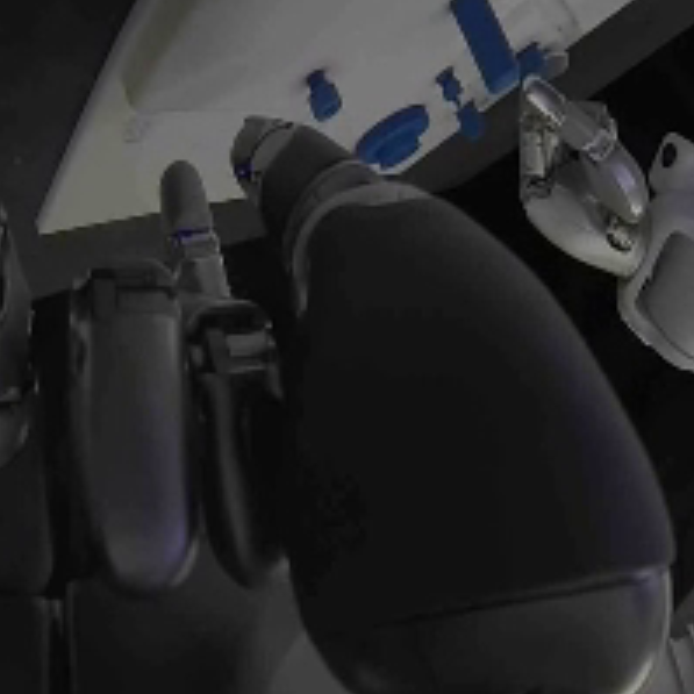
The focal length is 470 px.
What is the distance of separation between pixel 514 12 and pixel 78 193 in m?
0.25

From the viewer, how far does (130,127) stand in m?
0.16

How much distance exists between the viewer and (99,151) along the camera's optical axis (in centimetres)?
16.5

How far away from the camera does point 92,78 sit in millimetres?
135

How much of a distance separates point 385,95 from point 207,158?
0.356 ft

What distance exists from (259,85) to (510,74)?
102 mm

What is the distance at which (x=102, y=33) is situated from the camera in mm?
120

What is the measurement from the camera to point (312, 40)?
5.88 inches

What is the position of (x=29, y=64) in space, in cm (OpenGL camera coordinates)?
(-9.9, 6.7, -11.3)

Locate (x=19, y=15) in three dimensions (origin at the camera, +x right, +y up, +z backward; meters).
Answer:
(-0.091, 0.071, -0.095)

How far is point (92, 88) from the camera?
0.14 m

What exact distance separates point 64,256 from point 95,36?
0.534 feet

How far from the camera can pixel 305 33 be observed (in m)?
0.14

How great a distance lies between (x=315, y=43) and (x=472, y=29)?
0.224 ft

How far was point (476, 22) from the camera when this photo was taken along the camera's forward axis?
169 millimetres

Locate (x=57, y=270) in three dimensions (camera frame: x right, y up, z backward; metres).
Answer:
(-0.182, 0.034, -0.259)

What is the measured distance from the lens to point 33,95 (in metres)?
0.13
